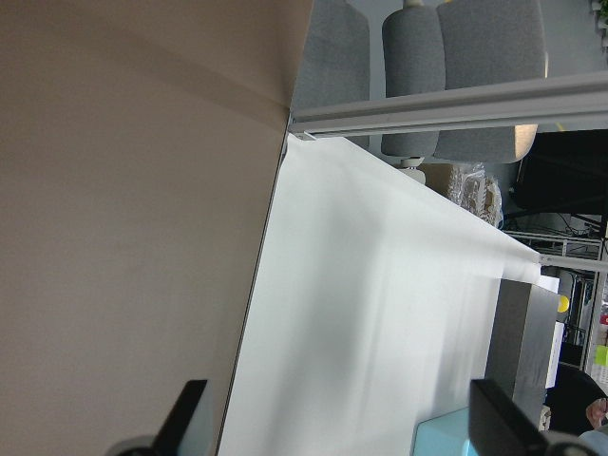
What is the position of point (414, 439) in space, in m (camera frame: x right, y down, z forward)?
(0.208, 0.405, 0.835)

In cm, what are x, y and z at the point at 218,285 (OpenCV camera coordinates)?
(-9.4, 6.4, 47.4)

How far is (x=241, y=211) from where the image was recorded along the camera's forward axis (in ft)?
1.632

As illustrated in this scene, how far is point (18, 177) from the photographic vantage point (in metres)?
0.345

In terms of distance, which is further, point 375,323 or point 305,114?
point 375,323

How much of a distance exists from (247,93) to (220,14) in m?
0.087

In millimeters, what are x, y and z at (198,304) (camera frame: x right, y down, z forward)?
(-111, 81, 456)

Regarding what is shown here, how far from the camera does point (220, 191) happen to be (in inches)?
18.81

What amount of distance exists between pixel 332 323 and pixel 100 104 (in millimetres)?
404

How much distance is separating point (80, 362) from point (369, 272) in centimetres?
43.1

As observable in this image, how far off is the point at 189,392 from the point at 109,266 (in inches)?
11.89

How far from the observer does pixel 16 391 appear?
34.3 centimetres

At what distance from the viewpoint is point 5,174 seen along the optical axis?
1.113 feet

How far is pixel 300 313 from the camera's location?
0.571 meters

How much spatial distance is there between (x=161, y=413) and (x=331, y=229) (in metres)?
0.315

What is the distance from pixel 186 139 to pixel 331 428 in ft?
1.473

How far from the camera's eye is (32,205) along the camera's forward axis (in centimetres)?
35.2

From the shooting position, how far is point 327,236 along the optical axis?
2.007ft

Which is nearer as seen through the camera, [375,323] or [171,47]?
[171,47]

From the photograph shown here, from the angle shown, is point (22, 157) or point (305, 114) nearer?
point (22, 157)

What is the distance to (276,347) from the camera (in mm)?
540

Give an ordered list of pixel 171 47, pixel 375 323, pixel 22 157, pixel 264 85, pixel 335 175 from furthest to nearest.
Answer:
pixel 375 323
pixel 335 175
pixel 264 85
pixel 171 47
pixel 22 157

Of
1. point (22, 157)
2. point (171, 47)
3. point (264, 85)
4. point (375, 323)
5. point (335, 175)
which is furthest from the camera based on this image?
point (375, 323)
